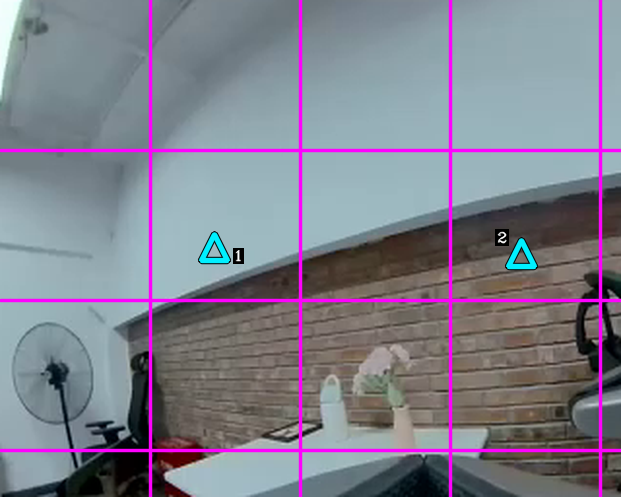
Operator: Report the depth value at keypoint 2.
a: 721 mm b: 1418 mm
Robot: a
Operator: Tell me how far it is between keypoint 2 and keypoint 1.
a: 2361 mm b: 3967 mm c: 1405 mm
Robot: c
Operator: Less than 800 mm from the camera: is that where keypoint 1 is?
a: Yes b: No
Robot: b
